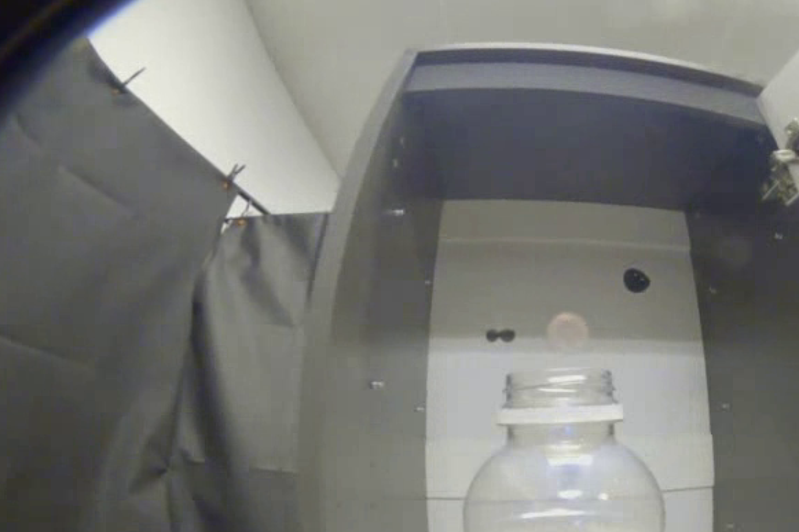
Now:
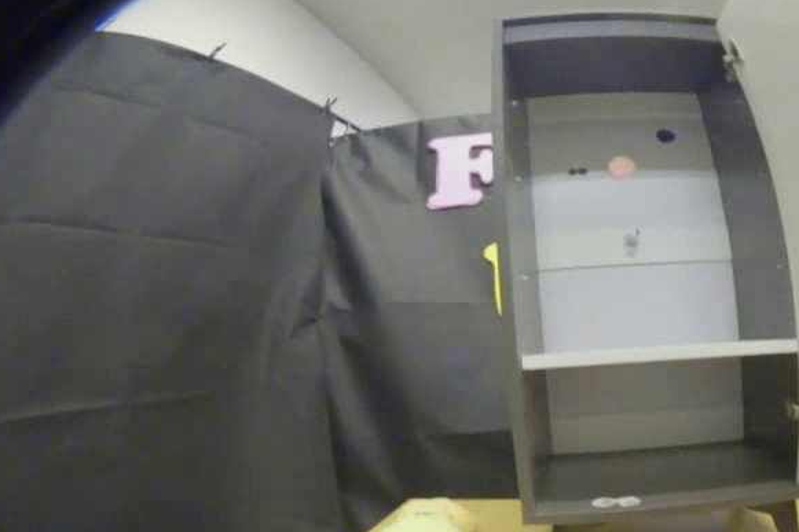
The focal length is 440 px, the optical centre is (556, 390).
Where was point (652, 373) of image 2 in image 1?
hidden
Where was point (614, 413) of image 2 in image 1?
out of view
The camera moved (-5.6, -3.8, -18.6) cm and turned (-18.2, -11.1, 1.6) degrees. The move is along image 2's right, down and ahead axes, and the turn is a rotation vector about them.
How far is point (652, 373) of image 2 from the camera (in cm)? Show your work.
Match in image 1: hidden, so can't triangulate
Estimated depth ~ 79.7 cm
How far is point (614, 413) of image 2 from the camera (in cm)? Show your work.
Match in image 1: out of view, so can't triangulate
Estimated depth ~ 81.1 cm
